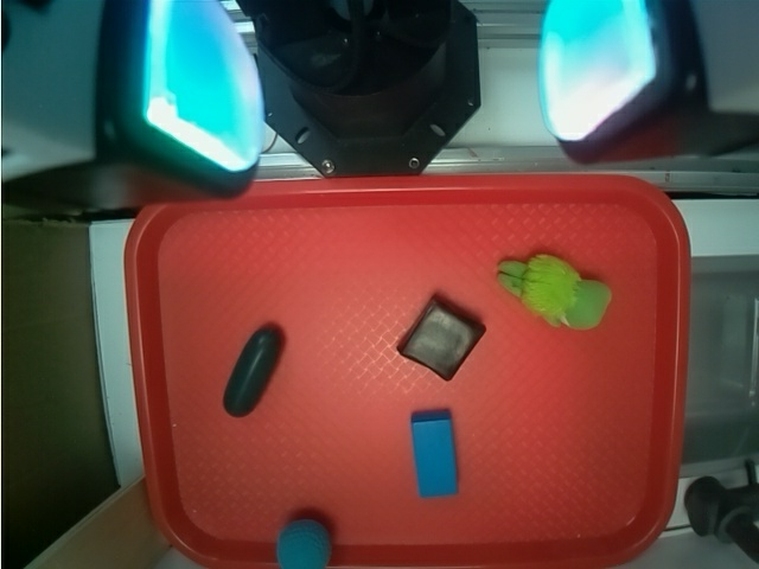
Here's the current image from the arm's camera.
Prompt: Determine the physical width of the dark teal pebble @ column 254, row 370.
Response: That'd be about 27 mm.

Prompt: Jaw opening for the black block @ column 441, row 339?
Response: Approximately 41 mm.

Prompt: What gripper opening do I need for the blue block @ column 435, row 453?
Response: 30 mm, roughly.

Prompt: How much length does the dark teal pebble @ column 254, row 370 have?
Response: It's about 70 mm long.

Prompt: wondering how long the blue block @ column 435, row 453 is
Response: My estimate is 63 mm.

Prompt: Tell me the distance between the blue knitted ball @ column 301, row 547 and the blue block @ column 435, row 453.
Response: I get 119 mm.

